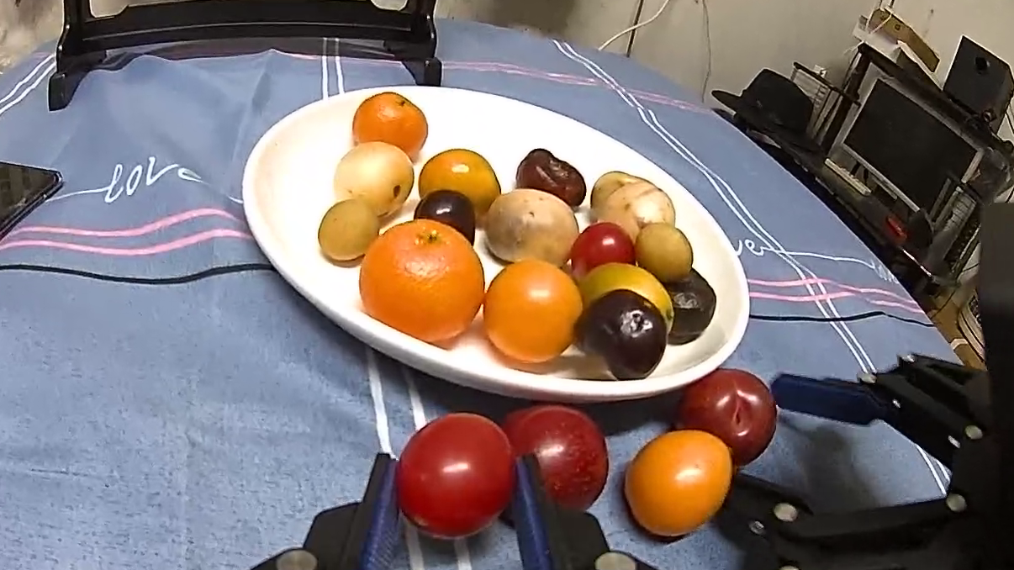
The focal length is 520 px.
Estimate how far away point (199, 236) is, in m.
0.204
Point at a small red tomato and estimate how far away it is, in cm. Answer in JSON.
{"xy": [455, 472], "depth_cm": 10.7}
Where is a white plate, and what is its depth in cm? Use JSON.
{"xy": [287, 176], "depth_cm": 23.6}
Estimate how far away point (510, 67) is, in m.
0.487
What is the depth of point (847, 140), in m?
1.153
